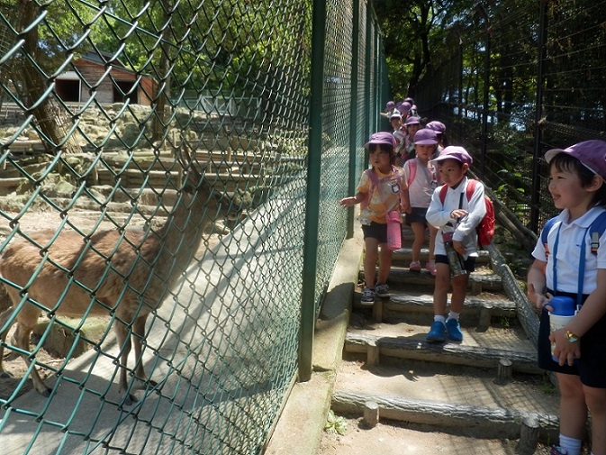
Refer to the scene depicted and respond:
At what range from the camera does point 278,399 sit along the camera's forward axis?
323 cm

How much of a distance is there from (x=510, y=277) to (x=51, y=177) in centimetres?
1357

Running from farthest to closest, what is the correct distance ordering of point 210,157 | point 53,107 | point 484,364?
1. point 53,107
2. point 484,364
3. point 210,157

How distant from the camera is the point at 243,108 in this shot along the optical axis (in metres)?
2.43

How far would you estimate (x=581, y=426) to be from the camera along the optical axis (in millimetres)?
3006

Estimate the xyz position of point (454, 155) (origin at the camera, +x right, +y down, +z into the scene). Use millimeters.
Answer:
(1180, -562, 4355)

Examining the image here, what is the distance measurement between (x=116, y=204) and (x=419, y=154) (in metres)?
9.15

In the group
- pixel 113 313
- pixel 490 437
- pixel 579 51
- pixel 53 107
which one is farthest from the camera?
pixel 53 107

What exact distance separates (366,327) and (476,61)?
8172mm

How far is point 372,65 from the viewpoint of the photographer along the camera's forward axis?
32.7 feet

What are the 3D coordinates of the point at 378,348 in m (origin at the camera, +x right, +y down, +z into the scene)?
(0.61, 0.97, 4.49)

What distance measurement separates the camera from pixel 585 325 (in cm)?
261

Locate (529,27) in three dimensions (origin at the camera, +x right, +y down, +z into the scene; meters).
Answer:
(3.13, -2.76, 7.72)

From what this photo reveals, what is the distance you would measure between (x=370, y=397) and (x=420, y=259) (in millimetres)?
2773

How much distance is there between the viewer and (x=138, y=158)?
15.3 meters

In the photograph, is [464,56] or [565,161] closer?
[565,161]

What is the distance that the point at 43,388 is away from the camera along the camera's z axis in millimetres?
4043

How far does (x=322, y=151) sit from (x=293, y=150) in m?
0.86

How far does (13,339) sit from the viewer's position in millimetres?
4926

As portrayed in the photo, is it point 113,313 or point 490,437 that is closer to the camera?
point 113,313

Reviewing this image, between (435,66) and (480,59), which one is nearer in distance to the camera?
(480,59)

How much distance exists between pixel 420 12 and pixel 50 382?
89.3 ft

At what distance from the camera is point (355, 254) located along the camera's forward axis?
6328mm
